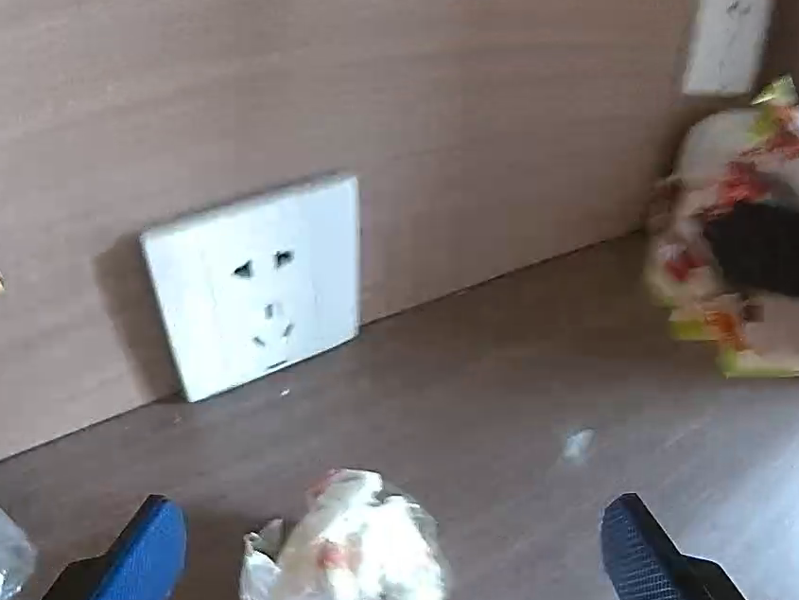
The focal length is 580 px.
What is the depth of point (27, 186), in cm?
15.5
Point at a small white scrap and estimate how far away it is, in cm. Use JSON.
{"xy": [576, 446], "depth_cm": 23.4}
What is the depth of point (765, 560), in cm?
19.1
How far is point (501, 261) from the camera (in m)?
0.300
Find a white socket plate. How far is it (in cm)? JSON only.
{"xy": [254, 285], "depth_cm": 21.9}
